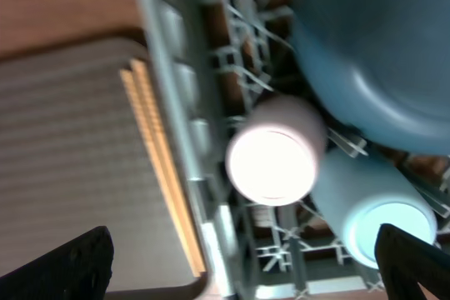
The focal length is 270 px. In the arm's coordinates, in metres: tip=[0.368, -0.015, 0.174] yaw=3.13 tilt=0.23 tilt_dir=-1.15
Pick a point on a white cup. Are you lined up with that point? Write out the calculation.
White cup: pixel (276, 149)
Spot straight below the gripper: (249, 178)
Gap right in the picture ≈ 0.016 m
Gap up in the picture ≈ 0.019 m
Picture right, in the arm's axes = (cos(yaw), sin(yaw)) = (cos(3.13), sin(3.13)) = (-1.000, 0.012)
Picture up, in the arm's axes = (-sin(yaw), cos(yaw)) = (-0.012, -1.000)
Move = gap right × picture right + gap up × picture up = 0.016 × (-1.000, 0.012) + 0.019 × (-0.012, -1.000) = (-0.016, -0.019) m
Goal = tip + move = (0.368, -0.015) + (-0.016, -0.019) = (0.352, -0.034) m
Distance to move = √((-0.016)² + (-0.019)²) = 0.025 m
Lined up (within 0.02 m)? 0.025 ≥ 0.02, so no
